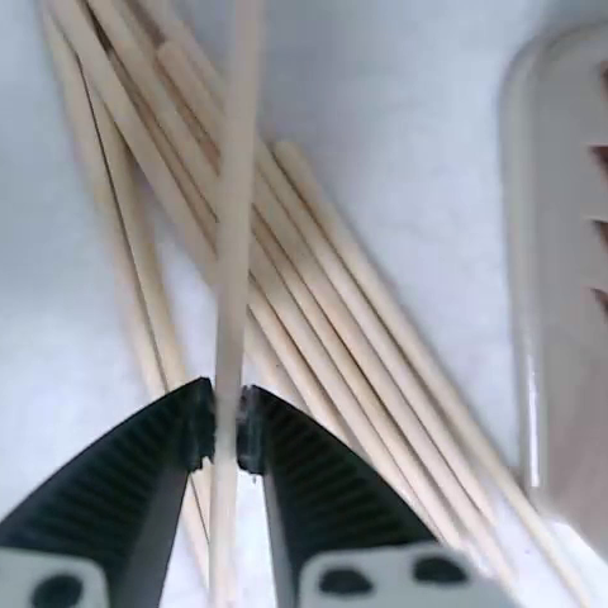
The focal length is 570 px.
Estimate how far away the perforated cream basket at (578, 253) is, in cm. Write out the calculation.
True span ≈ 13.1 cm
Edges: (570, 29), (570, 525)
Span in pixels = 525 - 29 = 496 px
Depth = focal length × true span / span in pixels = 570 × 13.1 / 496 = 15.1 cm
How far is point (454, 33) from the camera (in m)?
0.138
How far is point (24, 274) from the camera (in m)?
0.147
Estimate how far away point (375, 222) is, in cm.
15.0
